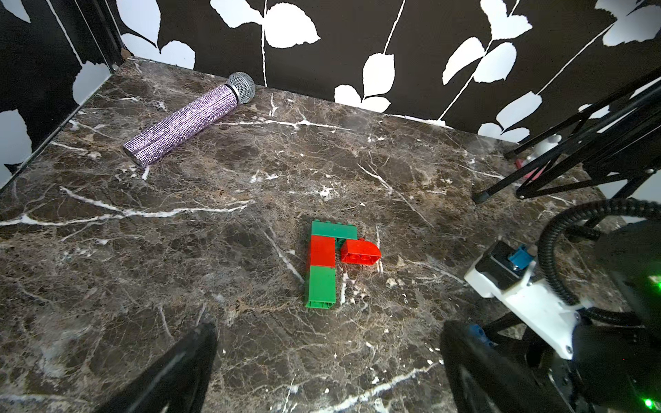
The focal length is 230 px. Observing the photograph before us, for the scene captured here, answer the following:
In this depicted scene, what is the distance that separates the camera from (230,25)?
443 mm

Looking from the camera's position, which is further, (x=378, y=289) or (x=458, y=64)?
(x=458, y=64)

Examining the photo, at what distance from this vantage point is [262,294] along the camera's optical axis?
0.28 m

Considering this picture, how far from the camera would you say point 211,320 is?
25.4 centimetres

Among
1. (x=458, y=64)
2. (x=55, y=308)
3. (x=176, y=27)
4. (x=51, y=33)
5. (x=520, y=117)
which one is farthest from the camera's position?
(x=520, y=117)

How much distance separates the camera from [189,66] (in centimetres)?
50.2

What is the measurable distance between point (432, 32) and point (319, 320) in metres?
0.52

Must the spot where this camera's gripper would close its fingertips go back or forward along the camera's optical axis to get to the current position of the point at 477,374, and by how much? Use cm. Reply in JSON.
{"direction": "back", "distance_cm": 2.1}

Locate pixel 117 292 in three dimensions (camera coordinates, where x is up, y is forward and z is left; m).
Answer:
(-0.093, 0.248, 0.222)

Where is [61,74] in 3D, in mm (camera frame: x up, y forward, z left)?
(196, 384, 437)

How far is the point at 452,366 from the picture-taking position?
88 mm

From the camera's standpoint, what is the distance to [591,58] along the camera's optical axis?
470mm

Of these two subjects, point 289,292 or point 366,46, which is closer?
point 289,292

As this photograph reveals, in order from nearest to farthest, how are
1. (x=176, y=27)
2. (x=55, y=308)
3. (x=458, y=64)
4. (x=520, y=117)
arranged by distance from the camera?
(x=55, y=308) < (x=176, y=27) < (x=458, y=64) < (x=520, y=117)

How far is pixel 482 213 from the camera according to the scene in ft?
1.45

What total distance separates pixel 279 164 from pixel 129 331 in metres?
0.27

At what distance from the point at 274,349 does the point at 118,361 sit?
145 millimetres

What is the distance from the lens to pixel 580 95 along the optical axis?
1.740ft

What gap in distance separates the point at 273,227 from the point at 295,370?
16.2 centimetres

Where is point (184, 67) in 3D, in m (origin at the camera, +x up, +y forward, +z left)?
(0.253, 0.473, 0.287)

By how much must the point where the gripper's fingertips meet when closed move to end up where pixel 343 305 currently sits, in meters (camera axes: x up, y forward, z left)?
(-0.074, 0.198, -0.023)

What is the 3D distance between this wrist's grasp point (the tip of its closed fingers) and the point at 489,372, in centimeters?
5.6

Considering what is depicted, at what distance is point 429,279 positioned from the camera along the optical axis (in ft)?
1.12

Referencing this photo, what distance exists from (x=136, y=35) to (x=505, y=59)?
29.38 inches

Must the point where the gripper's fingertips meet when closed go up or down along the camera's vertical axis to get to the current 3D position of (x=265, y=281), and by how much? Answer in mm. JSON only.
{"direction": "down", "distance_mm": 43}

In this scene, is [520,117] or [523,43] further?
[520,117]

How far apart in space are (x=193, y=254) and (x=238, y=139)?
199 mm
